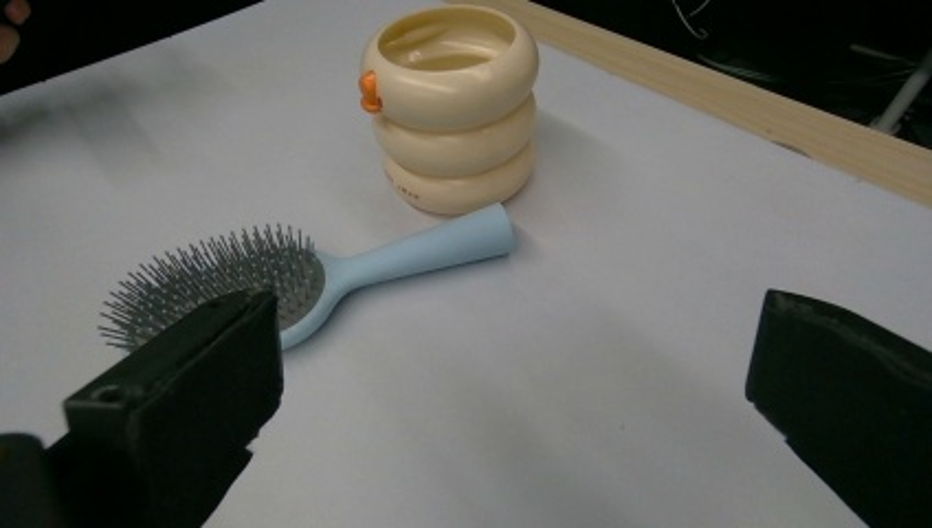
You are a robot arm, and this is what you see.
Q: Tell me the coordinates of the handle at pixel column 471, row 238 in the camera's frame of reference, where the axes are x right, y up, z forward, in centimetres.
A: (0.3, 1.4, 27.4)
Q: From the gripper camera's point of view, where exactly is the hairbrush? Please answer with x, y, z in centimetres using the axes x right, y up, z forward.
A: (-11.3, 0.3, 27.6)
